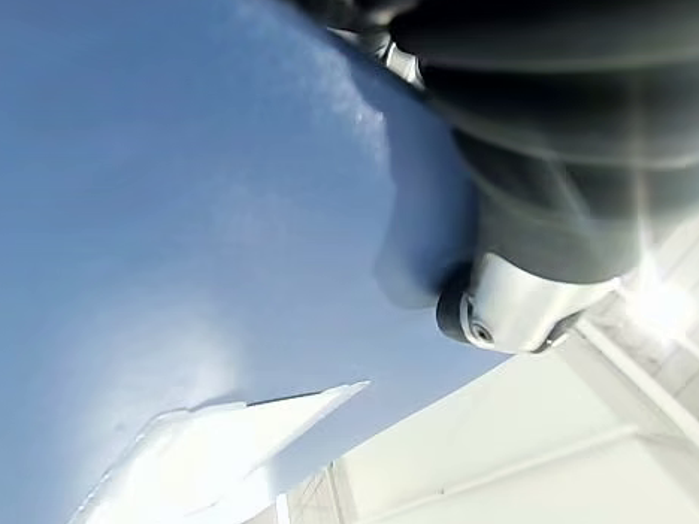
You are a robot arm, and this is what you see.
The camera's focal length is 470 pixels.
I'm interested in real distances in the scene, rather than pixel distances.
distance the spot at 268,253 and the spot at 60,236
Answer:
3.4 cm.
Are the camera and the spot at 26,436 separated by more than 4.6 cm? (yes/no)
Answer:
Yes.
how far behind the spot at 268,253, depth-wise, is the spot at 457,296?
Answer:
3.8 cm.
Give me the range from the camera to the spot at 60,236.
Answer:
6.3 cm.
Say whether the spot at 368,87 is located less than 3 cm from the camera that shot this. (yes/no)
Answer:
No.
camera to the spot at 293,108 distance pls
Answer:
6.9 cm.
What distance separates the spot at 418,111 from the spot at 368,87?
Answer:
1.1 cm.
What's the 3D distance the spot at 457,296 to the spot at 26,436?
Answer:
9.9 cm.
